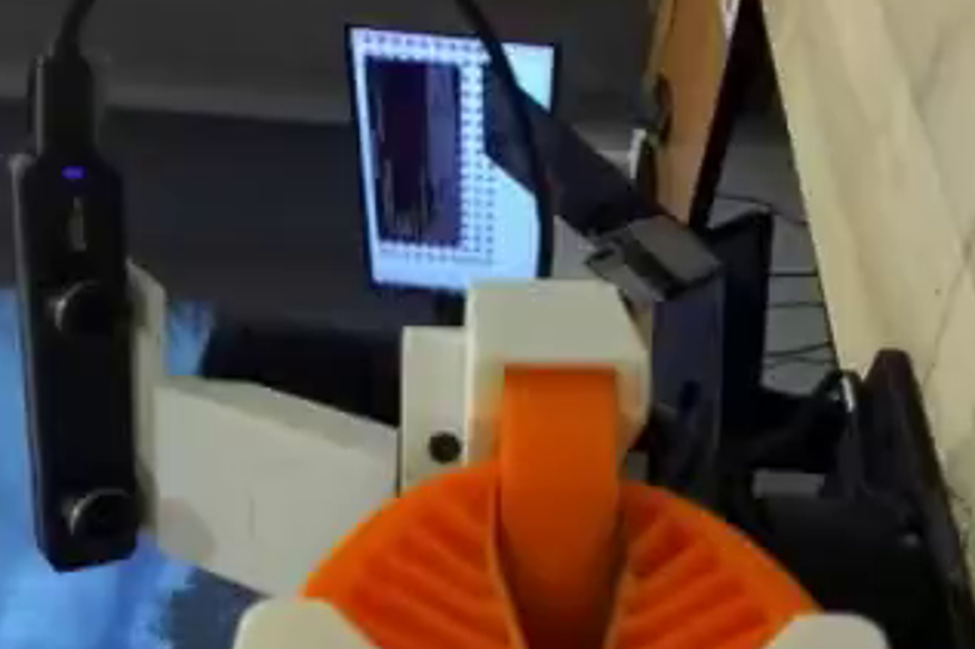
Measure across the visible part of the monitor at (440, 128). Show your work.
Actual size: about 45.9 cm
Edge pixels: (432, 36), (456, 290)
Size in pixels = sqrt((456 - 432)^2 + (290 - 36)^2) = 255 px
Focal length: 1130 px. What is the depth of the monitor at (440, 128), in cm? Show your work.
Distance from the camera = focal length * actual size / size in pixels = 1130 * 45.9 / 255 = 203.4 cm
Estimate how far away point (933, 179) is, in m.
0.454
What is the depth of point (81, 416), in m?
0.314
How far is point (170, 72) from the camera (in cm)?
248.7
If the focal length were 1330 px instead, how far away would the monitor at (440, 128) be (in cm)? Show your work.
Distance from the camera = focal length * actual size / size in pixels = 1330 * 45.9 / 255 = 239.4 cm
